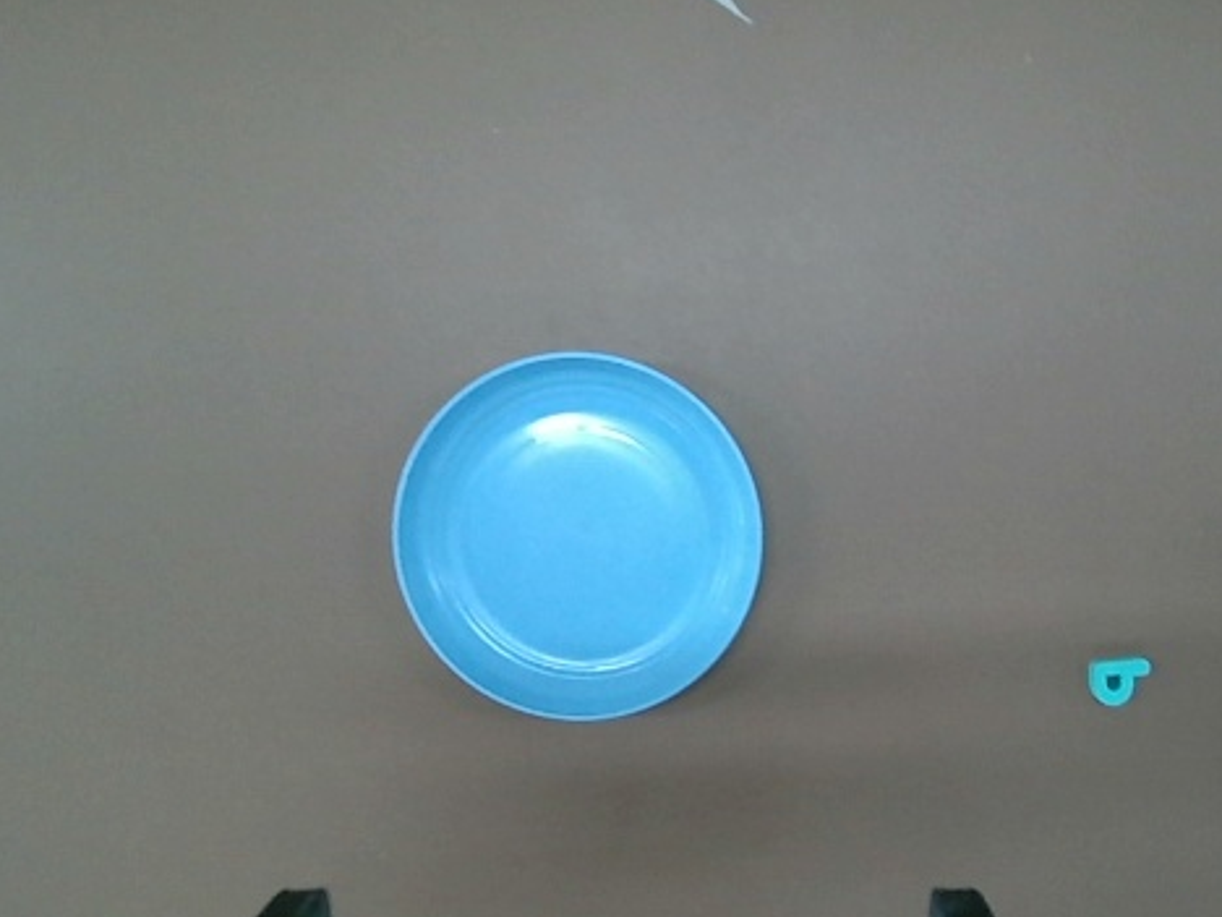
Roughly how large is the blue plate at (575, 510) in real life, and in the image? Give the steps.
Real size: about 19.6 cm
Edges: (578, 353), (578, 719)
Apparent size = 719 - 353 = 366 px
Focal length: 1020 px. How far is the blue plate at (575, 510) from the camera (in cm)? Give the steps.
Distance = focal length * real size / apparent size = 1020 * 19.6 / 366 = 54.6 cm
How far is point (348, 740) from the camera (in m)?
0.58
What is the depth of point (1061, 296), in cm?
54.1
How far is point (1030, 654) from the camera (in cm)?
56.3
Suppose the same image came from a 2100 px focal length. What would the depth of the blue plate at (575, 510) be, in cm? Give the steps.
Distance = focal length * real size / apparent size = 2100 * 19.6 / 366 = 112.5 cm
